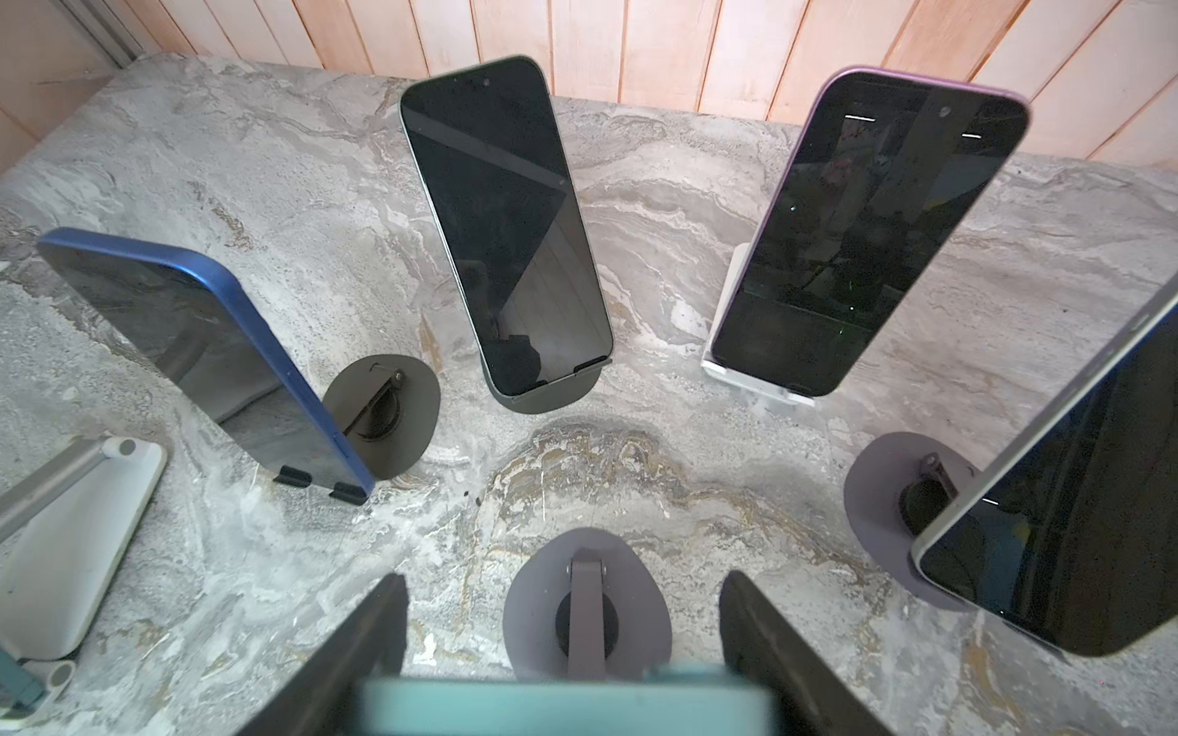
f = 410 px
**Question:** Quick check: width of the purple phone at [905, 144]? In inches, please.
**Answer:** Looks like 2.9 inches.

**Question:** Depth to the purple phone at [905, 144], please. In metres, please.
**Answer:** Its depth is about 0.162 metres.

